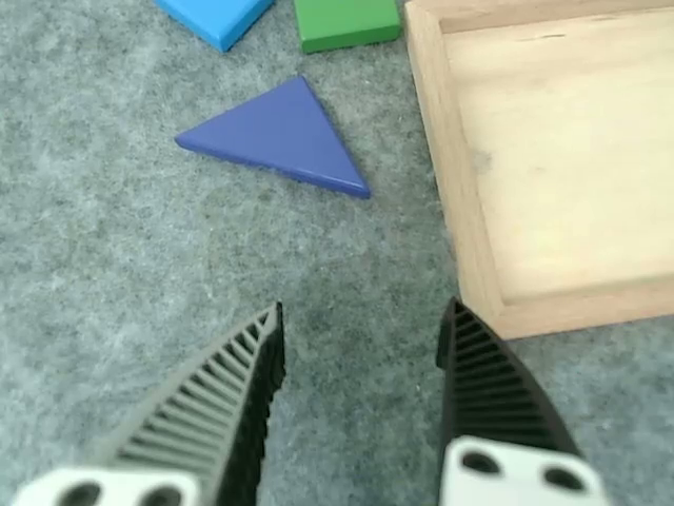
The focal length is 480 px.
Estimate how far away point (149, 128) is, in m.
0.13
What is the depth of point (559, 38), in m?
0.14
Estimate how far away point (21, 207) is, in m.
0.13
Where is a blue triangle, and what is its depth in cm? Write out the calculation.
Pixel: (276, 138)
Opposite edges: (272, 169), (297, 76)
Size in the image = sqrt((297 - 272)**2 + (169 - 76)**2) = 96 px
True size ~ 2.7 cm
Distance from the camera = focal length * true size / size in the image = 480 * 2.7 / 96 = 13.5 cm
